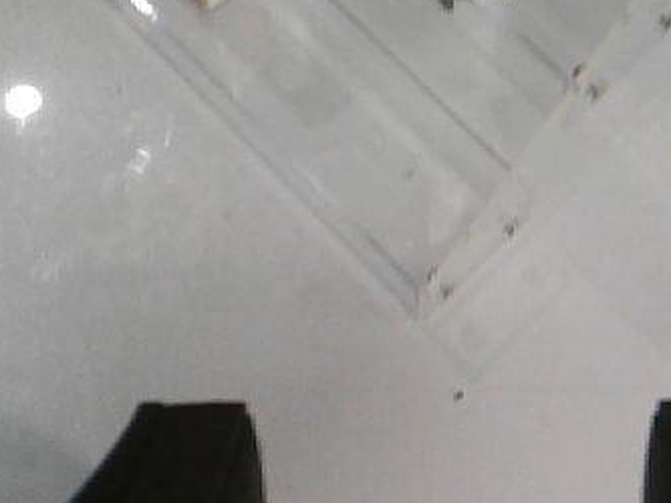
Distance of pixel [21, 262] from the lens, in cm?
36.1 cm
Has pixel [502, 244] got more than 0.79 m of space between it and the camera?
nope
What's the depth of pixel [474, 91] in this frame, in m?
0.373 m
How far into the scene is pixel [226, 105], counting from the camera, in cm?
37.6 cm
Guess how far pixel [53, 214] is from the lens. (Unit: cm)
36.6 cm
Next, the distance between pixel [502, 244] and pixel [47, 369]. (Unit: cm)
16.2 cm
